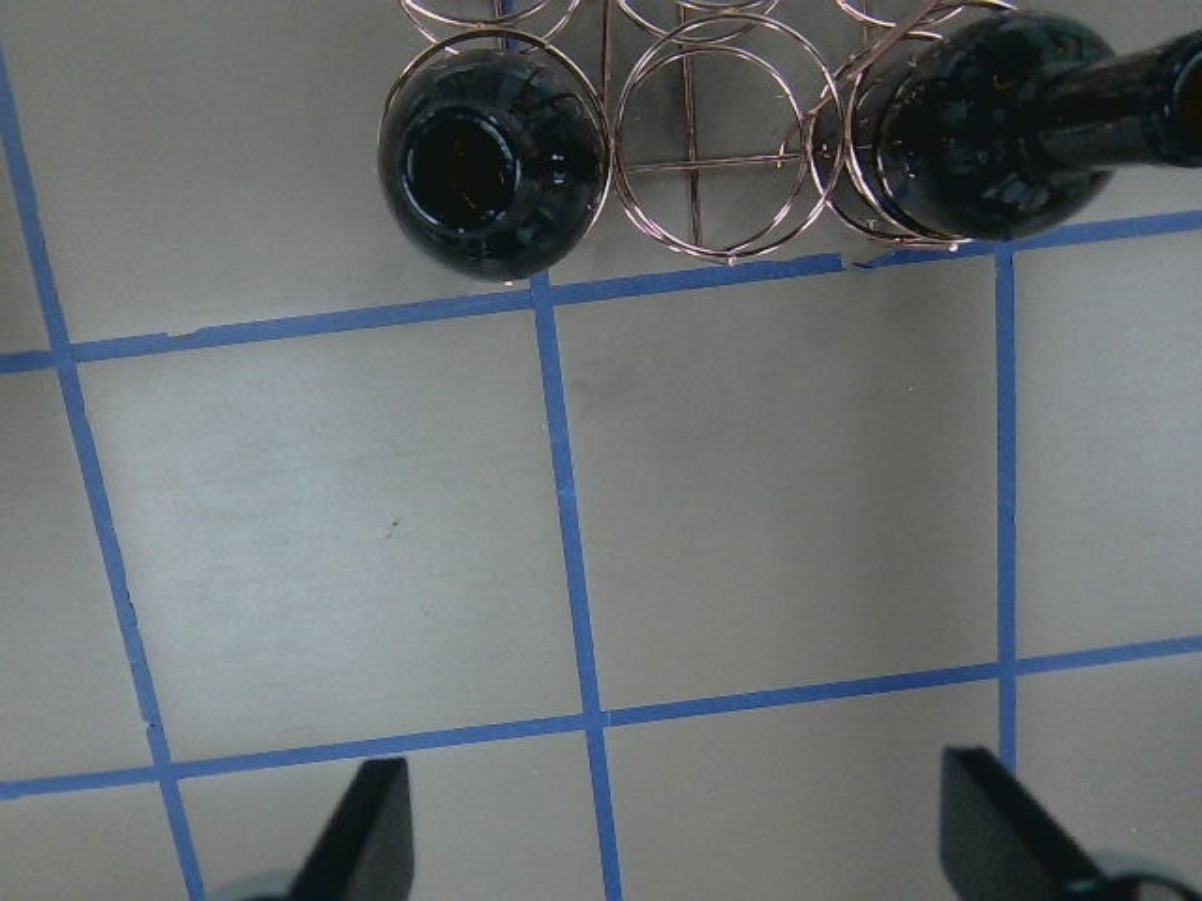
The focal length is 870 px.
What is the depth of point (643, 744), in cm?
49.8
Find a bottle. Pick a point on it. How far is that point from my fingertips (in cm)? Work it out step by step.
Where the fingertips would meet: at (671, 771), depth ≈ 16.0 cm
Bottle: at (494, 149), depth ≈ 18.2 cm
Forward = object depth - fingertip depth = 18.2 - 16.0 = 2.2 cm
Right of the fingertips ≈ -3.5 cm
Down from the fingertips ≈ -12.2 cm
Total distance = sqrt(forward^2 + right^2 + down^2) = sqrt(2.2^2 + (-3.5)^2 + (-12.2)^2) = 12.9 cm
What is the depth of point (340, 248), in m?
0.431
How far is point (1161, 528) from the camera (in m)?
0.480
